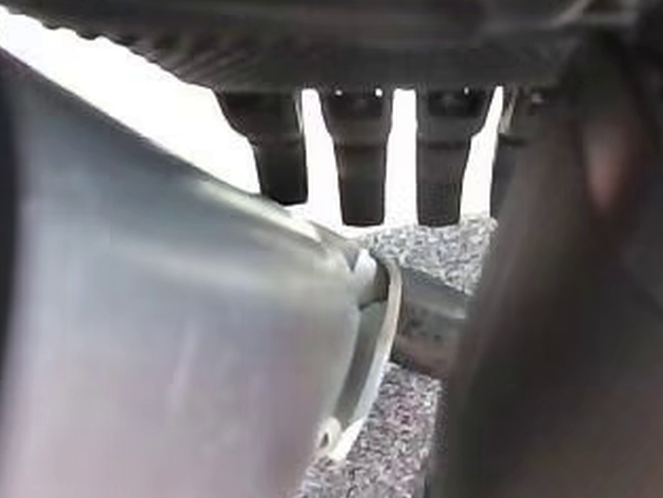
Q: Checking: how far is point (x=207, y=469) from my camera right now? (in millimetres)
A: 85
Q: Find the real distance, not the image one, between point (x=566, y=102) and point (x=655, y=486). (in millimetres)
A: 41
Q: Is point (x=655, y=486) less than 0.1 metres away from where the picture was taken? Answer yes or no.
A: yes
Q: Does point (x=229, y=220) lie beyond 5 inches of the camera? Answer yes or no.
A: no
